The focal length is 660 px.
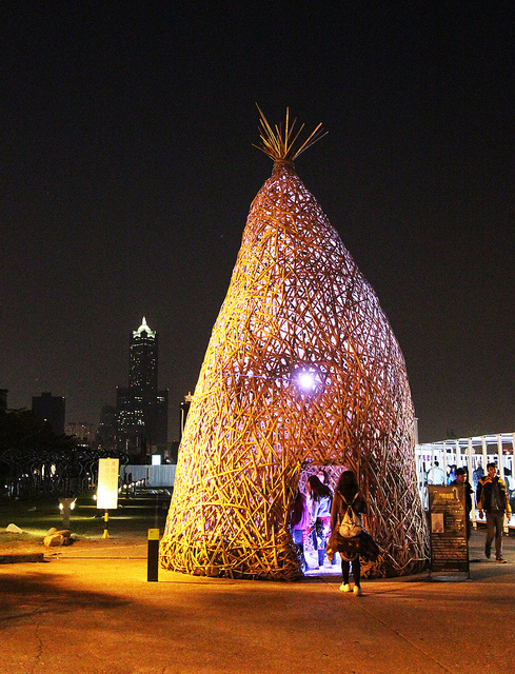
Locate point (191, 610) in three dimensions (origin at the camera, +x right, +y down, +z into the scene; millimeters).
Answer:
(-681, 2805, 6805)

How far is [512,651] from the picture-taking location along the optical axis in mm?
5418

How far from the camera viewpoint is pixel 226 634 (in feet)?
19.2

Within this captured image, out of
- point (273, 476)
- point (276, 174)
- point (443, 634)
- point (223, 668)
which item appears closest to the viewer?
point (223, 668)

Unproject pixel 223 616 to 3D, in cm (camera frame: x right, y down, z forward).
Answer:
(-33, 276, 655)

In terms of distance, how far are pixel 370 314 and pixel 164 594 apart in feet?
16.0

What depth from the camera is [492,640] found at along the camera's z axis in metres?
5.72

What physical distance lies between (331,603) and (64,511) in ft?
34.5

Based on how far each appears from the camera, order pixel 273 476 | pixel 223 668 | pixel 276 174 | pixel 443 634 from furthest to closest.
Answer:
1. pixel 276 174
2. pixel 273 476
3. pixel 443 634
4. pixel 223 668

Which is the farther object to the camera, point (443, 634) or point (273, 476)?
point (273, 476)

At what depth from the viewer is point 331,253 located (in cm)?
1015

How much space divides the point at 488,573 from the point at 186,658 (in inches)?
241

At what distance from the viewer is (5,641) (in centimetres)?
549

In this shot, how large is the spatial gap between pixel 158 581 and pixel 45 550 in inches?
211

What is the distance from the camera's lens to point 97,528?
59.6 ft

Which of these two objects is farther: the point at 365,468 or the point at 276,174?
the point at 276,174

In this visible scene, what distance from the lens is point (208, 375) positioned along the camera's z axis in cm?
998

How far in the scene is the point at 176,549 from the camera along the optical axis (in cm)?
958

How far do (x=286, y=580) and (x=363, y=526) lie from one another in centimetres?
126

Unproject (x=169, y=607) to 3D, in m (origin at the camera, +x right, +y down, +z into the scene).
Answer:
(-0.93, 2.83, 6.94)

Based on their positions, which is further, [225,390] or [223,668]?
[225,390]

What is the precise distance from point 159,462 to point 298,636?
55.0m

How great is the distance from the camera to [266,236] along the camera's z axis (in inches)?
405
